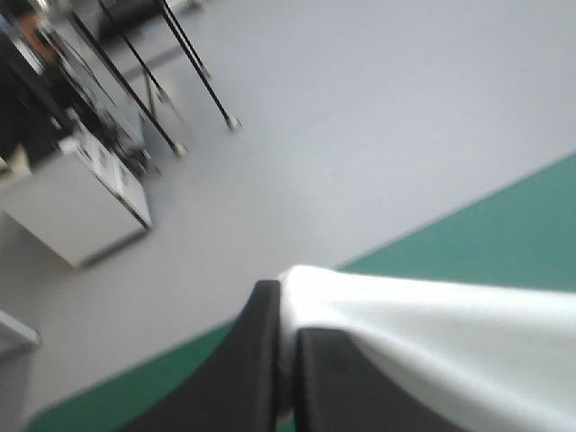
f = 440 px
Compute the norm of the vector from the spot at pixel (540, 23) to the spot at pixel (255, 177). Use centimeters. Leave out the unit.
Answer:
148
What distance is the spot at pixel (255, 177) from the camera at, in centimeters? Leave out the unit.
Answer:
212
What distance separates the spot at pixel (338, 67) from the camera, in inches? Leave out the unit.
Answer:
99
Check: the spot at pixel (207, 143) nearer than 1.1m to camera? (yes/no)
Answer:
no
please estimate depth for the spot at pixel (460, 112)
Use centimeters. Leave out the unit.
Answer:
185
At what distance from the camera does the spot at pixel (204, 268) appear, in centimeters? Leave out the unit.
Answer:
184
